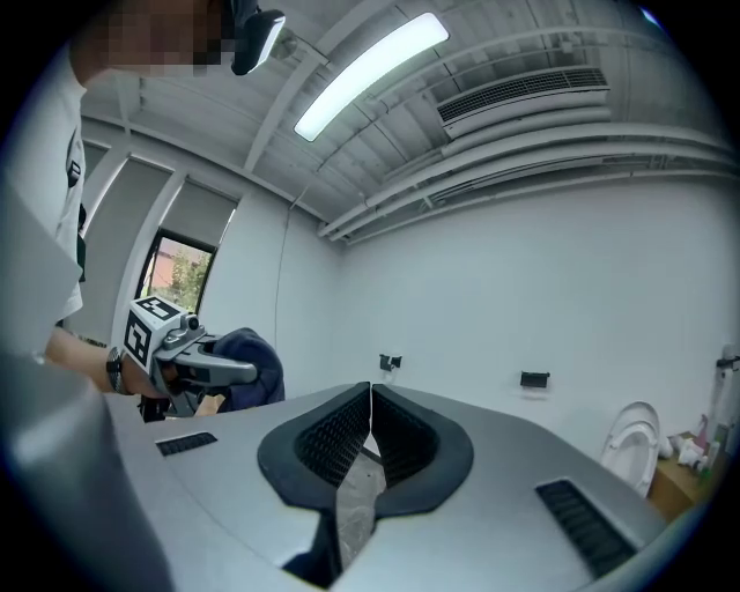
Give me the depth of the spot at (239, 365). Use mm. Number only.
168
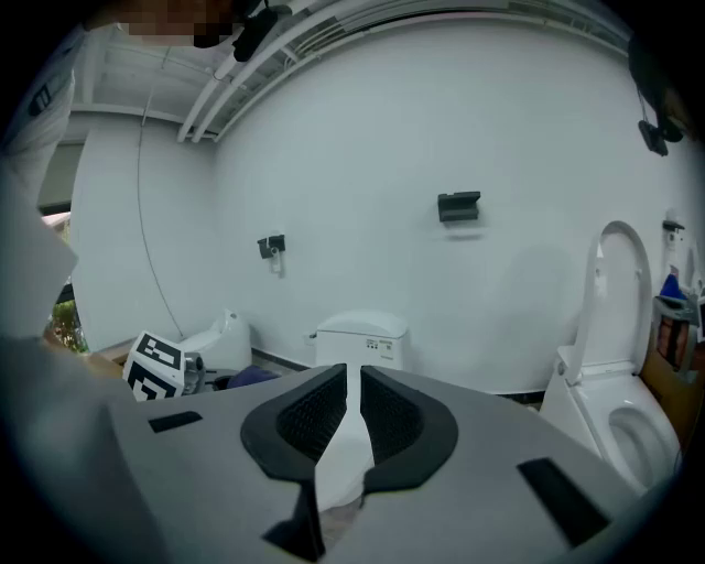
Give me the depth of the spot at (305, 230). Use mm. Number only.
972
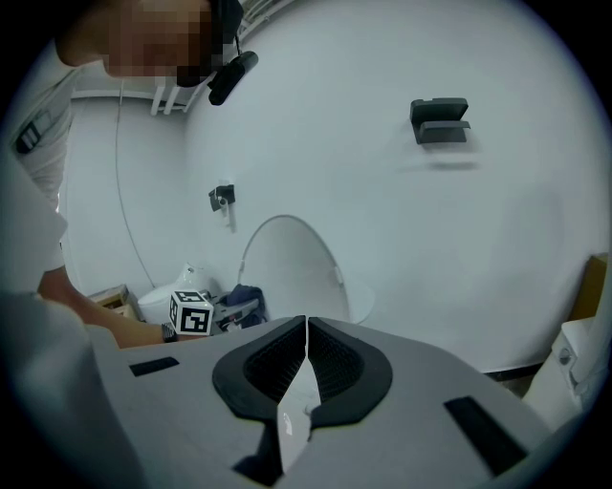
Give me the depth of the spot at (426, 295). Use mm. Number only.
407
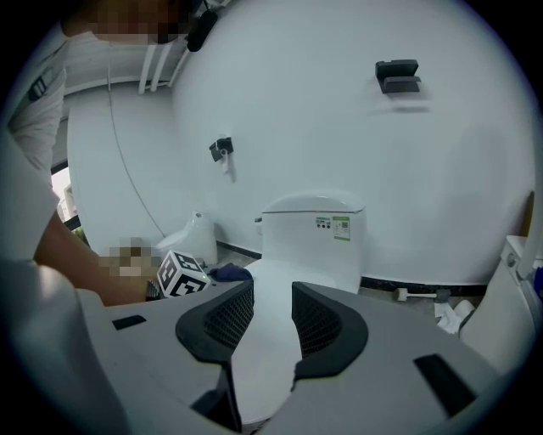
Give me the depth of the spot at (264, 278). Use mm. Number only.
370
